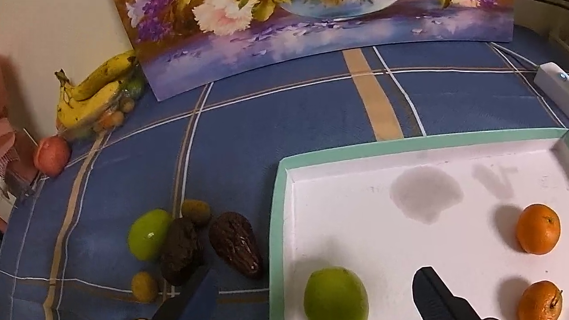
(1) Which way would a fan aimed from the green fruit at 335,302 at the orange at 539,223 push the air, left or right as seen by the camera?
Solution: right
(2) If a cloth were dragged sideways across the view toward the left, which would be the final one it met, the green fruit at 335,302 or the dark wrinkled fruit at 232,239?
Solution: the dark wrinkled fruit
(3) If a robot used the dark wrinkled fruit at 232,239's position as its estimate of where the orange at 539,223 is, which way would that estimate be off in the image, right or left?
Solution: left
